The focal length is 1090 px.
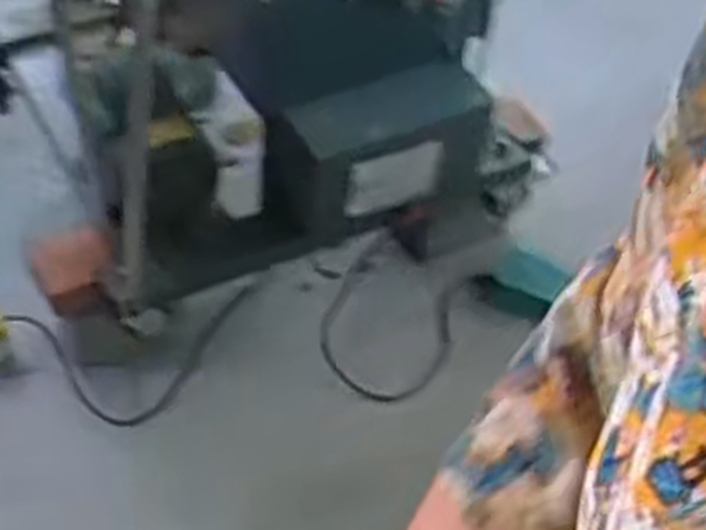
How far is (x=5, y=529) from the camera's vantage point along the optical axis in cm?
138.1

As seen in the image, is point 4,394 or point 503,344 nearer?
point 4,394

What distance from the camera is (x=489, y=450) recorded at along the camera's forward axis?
42.7 cm

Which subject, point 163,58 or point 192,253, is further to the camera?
point 163,58

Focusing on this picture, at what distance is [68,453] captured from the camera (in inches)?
58.08

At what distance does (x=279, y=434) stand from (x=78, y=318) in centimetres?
33.1

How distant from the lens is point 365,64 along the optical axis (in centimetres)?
139.8

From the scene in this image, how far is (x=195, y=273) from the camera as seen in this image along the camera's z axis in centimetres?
139.4

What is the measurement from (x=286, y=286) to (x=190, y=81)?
35.2 centimetres

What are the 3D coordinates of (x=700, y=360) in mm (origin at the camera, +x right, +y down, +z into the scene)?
(75, 22, 255)

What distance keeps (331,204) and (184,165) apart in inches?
8.27

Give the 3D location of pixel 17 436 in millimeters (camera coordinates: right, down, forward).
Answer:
(-473, 241, 1479)

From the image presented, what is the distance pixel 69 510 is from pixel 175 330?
32.7 cm

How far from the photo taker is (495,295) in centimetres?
177.1

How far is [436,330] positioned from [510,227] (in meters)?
0.222

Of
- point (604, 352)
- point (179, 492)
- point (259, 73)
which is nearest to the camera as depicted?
point (604, 352)

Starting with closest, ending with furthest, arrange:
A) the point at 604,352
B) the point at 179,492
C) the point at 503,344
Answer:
the point at 604,352, the point at 179,492, the point at 503,344

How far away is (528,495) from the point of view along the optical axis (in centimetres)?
41.1

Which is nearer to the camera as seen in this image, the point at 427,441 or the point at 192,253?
the point at 192,253

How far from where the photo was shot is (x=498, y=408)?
1.429 feet

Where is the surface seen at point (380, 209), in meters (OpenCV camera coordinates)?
(0.033, -0.072, 1.493)

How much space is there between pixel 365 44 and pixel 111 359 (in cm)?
57.8

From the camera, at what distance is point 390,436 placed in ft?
5.183
